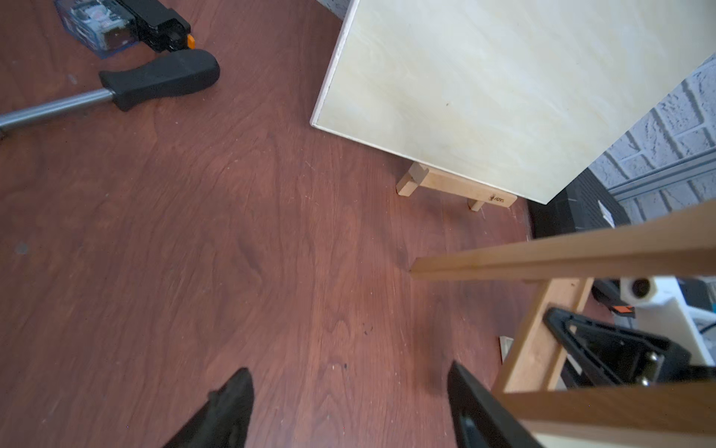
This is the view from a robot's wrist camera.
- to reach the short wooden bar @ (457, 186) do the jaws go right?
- yes
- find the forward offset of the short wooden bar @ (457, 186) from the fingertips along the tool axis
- 24.0 centimeters
